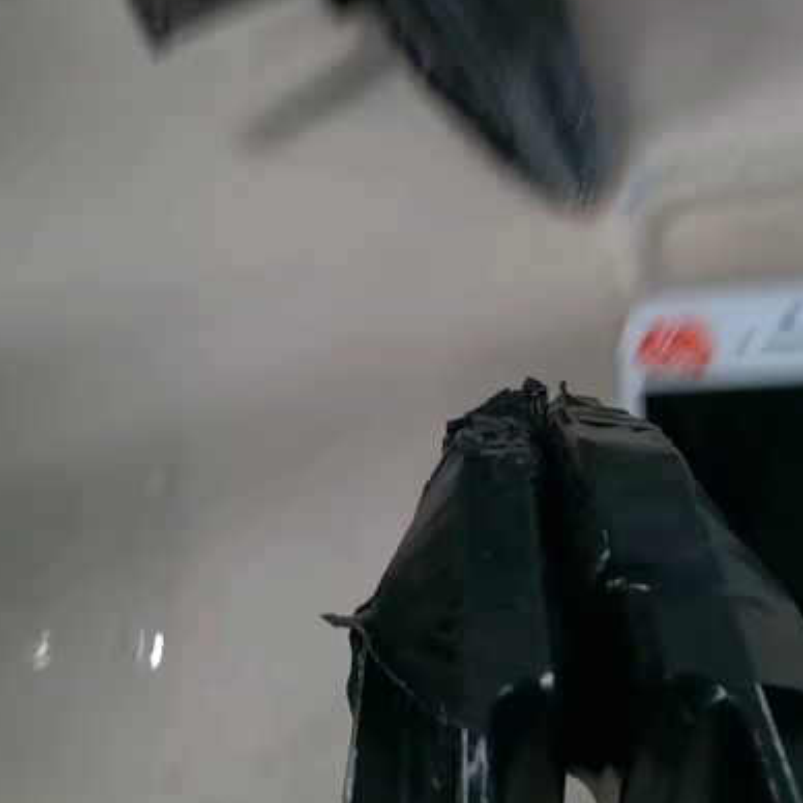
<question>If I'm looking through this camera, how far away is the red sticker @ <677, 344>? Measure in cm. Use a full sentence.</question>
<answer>Relative to the camera, the red sticker @ <677, 344> sits at a depth of 15.0 cm.</answer>
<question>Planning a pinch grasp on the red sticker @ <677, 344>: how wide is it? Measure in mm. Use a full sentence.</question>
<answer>Measured across, the red sticker @ <677, 344> comes to 14 mm.</answer>
